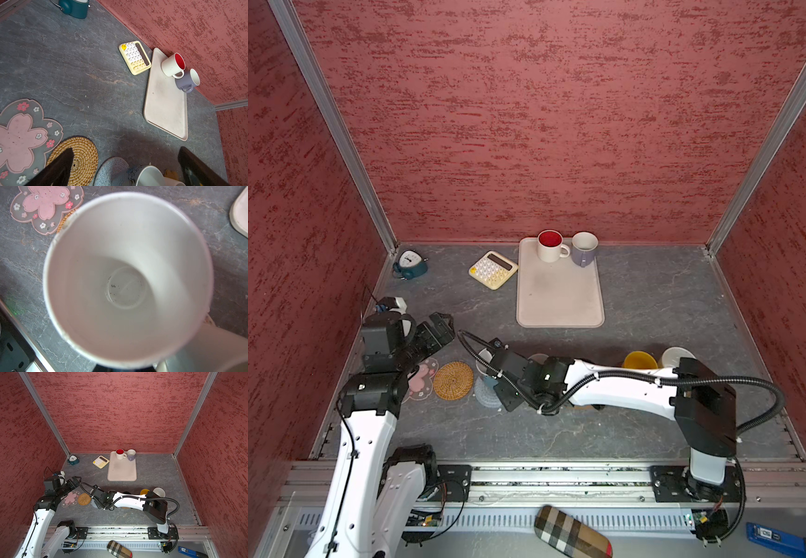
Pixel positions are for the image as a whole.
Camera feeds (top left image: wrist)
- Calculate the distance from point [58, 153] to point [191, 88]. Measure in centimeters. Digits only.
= 56.1
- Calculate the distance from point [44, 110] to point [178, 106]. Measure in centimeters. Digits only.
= 53.6
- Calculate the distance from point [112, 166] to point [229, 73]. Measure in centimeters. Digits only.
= 73.1
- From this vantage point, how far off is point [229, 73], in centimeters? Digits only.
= 57.6
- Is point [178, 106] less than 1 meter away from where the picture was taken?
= yes
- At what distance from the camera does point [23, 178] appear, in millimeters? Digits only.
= 201
